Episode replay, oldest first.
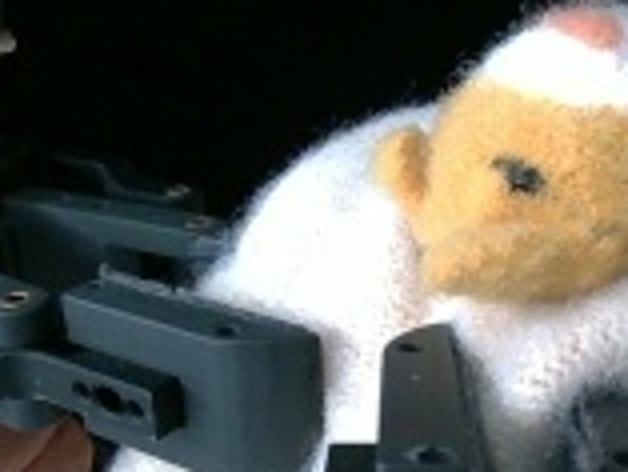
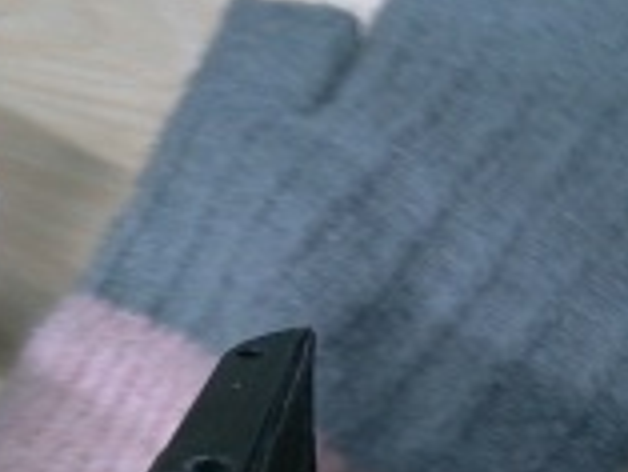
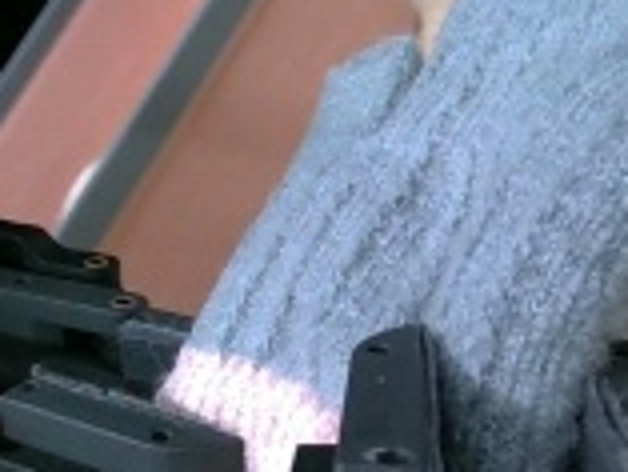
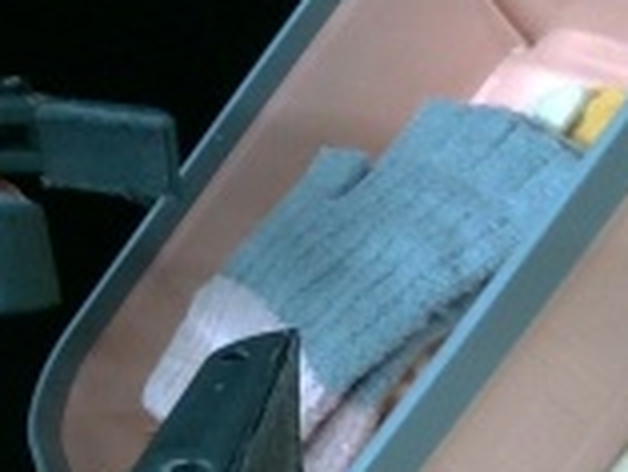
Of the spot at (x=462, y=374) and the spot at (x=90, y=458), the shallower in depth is the spot at (x=462, y=374).
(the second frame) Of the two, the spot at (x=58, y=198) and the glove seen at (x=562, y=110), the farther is the spot at (x=58, y=198).
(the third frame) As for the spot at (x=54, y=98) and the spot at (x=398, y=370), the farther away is the spot at (x=54, y=98).
